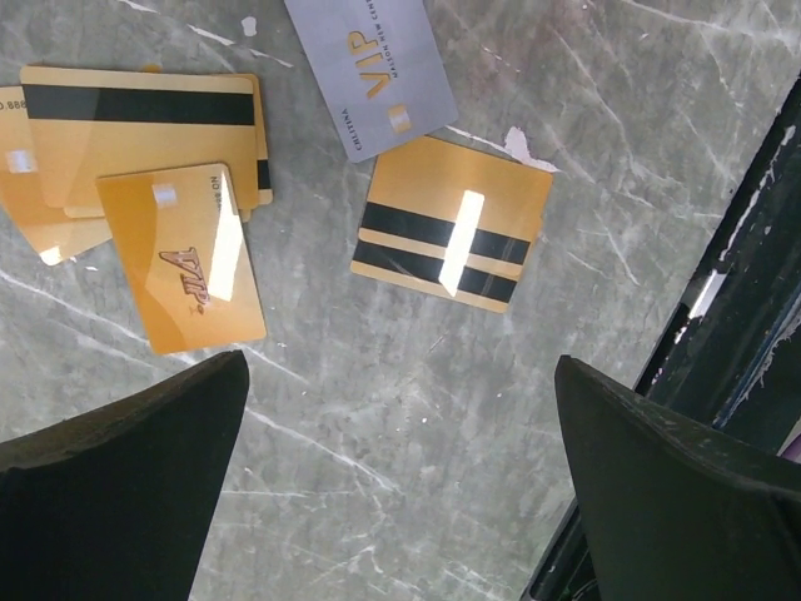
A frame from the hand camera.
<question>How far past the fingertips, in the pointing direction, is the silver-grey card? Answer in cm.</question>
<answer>14.7</answer>
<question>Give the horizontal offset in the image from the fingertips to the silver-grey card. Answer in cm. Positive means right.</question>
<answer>-1.7</answer>
